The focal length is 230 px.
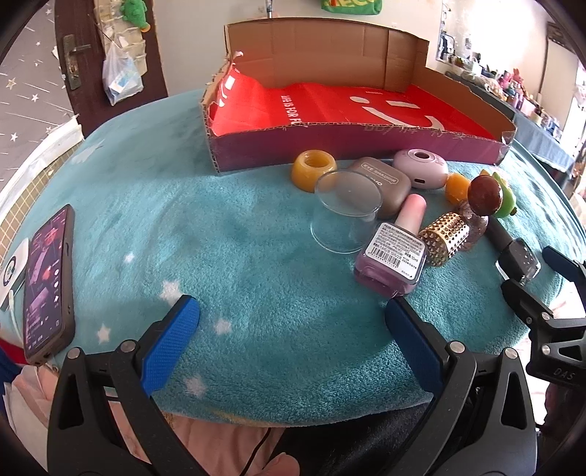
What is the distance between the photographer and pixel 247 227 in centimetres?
14.2

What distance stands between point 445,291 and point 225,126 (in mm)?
213

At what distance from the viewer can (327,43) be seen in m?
0.283

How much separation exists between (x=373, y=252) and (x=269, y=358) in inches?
2.86

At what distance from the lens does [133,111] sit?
0.377 metres

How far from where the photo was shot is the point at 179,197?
164mm

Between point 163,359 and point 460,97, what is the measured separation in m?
0.447

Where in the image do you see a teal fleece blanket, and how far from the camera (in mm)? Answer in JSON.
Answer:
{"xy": [234, 234], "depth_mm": 139}

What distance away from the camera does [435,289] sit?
0.364 ft

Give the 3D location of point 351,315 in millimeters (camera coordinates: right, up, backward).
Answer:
(30, -41, -105)

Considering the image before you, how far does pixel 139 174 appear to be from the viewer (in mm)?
192

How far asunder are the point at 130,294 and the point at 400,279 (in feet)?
0.508

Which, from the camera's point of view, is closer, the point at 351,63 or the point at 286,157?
the point at 286,157

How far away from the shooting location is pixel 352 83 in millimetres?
346

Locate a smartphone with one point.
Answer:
[47, 286]

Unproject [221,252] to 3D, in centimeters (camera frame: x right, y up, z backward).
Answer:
(-4.2, -1.1, -13.1)

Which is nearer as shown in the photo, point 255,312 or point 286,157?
point 255,312

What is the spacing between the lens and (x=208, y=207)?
6.10 inches

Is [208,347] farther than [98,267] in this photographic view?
No
